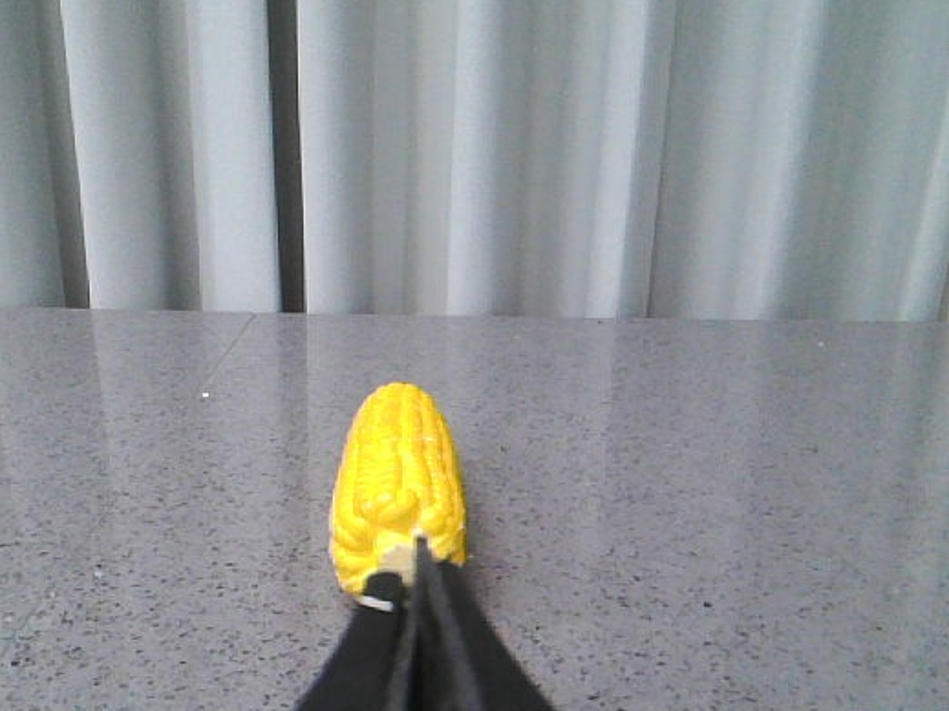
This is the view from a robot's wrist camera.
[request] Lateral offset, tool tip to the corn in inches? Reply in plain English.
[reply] My estimate is 0.2 inches left.
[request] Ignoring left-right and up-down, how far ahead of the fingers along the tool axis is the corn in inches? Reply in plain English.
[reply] Approximately 6.6 inches.
